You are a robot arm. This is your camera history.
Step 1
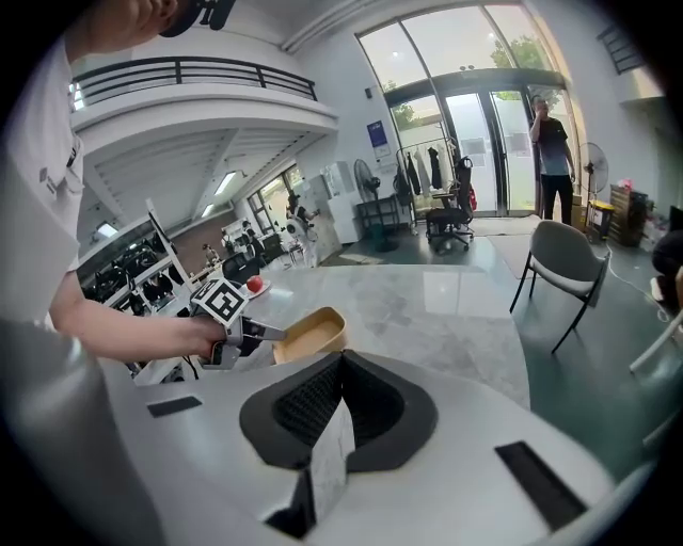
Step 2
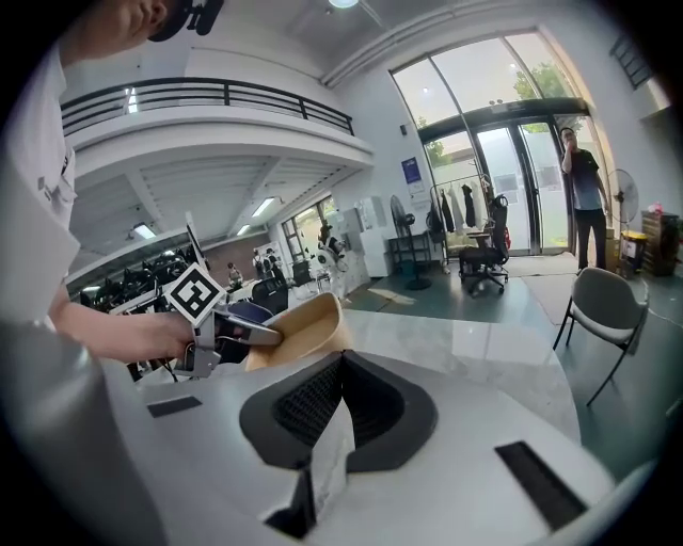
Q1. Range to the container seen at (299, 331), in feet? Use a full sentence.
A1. Measured from the camera, the container seen at (299, 331) is 0.9 feet away.

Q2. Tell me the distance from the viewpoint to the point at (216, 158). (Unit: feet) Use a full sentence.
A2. From the lens, the point at (216, 158) is about 5.3 feet away.

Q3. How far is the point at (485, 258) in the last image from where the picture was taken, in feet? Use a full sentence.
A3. The distance between the lens and the point at (485, 258) in the last image is 5.4 feet.

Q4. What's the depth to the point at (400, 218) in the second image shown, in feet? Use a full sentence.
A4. The point at (400, 218) in the second image shown is at a depth of 7.3 feet.

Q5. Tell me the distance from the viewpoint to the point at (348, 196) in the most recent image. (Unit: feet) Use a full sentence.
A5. From the lens, the point at (348, 196) in the most recent image is about 12.5 feet away.

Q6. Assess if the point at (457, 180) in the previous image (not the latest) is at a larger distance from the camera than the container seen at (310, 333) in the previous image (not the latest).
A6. Yes

